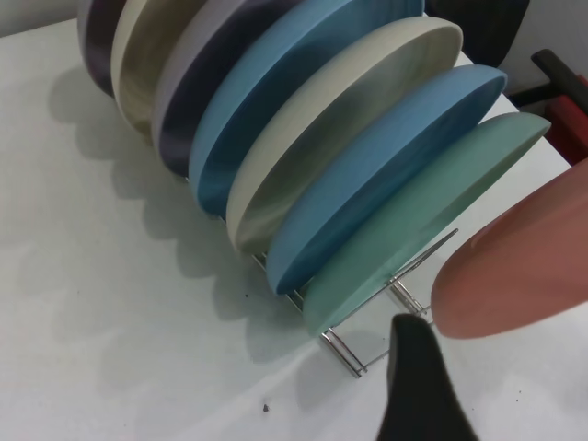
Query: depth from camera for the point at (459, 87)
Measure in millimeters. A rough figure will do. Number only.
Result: 285
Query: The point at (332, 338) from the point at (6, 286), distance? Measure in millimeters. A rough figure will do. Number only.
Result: 219
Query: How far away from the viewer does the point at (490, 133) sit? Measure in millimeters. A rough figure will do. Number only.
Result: 287
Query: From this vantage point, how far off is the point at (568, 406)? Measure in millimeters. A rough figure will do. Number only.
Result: 486
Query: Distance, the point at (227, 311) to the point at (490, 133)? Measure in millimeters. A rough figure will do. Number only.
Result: 210
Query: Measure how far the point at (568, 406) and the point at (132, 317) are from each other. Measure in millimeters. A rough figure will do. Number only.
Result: 374
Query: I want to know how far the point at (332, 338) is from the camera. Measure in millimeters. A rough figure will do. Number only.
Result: 417
